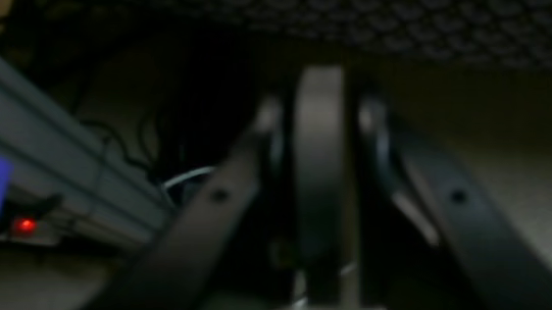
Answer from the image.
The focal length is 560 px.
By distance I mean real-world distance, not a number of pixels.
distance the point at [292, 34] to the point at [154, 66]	39.6 centimeters
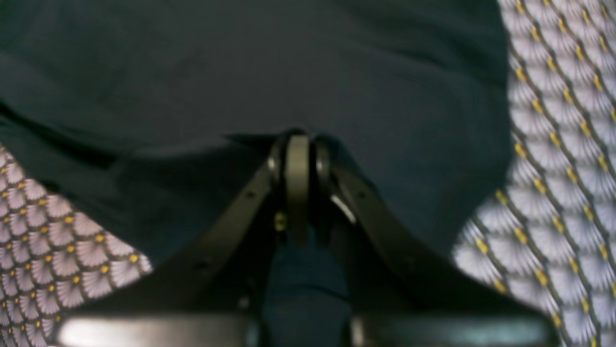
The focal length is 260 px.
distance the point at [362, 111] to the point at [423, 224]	10.5 centimeters
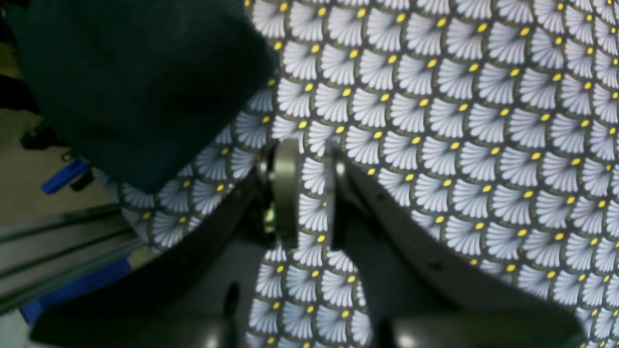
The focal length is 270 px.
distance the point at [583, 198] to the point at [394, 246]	22.4 centimeters
